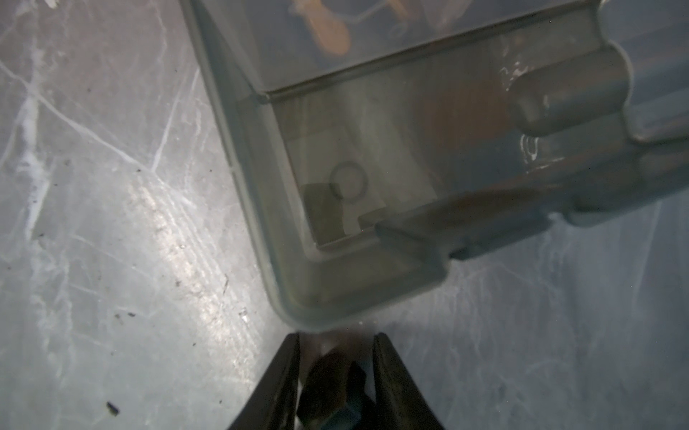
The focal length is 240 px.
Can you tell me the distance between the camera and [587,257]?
0.344ft

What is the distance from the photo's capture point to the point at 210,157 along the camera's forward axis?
3.76 inches

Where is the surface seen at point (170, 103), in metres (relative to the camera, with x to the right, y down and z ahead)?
(-0.065, -0.039, 0.094)

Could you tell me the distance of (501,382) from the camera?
0.340 feet

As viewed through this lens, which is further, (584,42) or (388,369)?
(584,42)

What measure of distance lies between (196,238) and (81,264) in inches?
1.74

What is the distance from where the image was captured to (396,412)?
6.2cm

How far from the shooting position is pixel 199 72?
95mm

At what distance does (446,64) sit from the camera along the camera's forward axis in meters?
0.10

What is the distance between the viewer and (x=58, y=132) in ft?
0.30

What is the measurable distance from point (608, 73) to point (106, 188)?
20.5 centimetres

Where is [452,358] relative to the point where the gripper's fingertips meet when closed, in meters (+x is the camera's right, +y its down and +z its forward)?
(0.050, 0.009, 0.008)

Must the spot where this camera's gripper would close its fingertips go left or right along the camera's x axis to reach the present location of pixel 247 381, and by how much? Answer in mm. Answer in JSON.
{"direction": "left", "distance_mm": 35}

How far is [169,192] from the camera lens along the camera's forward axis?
95mm

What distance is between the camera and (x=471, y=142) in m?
0.10

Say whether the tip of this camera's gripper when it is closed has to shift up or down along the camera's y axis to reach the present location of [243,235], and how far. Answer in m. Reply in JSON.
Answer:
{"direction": "up", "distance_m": 0.041}

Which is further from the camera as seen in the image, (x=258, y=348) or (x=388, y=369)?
(x=258, y=348)

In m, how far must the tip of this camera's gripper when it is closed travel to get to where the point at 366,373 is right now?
0.02

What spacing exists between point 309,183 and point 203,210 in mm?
43

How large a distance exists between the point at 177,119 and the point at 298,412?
0.11 meters

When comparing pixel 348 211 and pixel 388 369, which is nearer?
pixel 388 369

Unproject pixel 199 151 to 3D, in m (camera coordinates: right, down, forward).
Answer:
(-0.054, -0.021, 0.095)

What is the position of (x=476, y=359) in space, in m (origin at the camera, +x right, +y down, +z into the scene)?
(0.060, 0.060, 0.103)

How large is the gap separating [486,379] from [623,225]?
8.7 cm

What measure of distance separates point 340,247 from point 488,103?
0.269ft
